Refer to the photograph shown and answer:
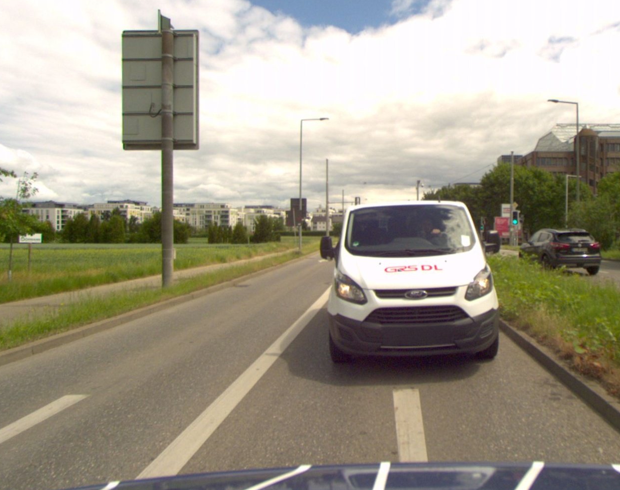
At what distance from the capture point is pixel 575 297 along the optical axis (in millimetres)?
7241

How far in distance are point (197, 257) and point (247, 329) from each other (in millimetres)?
26473

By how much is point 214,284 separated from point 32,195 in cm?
1277

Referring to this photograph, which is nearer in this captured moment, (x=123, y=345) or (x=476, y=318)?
(x=476, y=318)

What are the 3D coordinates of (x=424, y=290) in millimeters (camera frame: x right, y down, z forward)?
(1218, 469, 4565)

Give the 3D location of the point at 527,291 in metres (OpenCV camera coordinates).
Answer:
(3.94, 0.85, 7.61)

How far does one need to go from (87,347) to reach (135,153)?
7.76m

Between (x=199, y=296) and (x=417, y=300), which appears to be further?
(x=199, y=296)

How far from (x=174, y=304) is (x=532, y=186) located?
69.4 meters

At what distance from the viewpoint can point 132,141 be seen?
14.1m

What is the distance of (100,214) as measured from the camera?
260 ft

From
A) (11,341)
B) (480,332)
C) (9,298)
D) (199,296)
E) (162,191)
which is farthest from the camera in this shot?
(9,298)

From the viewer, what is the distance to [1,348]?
7.07 m

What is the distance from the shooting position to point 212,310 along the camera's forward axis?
35.1ft

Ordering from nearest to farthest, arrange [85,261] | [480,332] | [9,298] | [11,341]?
[480,332], [11,341], [9,298], [85,261]

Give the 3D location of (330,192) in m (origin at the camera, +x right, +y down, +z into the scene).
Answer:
(3.17, -6.78, 58.53)

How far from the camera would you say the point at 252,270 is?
17.5 metres

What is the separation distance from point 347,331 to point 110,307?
23.1 ft

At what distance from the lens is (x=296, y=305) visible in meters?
10.8

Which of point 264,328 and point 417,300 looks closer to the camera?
point 417,300

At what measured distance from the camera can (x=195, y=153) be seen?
13.9m

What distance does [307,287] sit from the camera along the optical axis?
559 inches

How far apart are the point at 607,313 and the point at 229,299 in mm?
9053
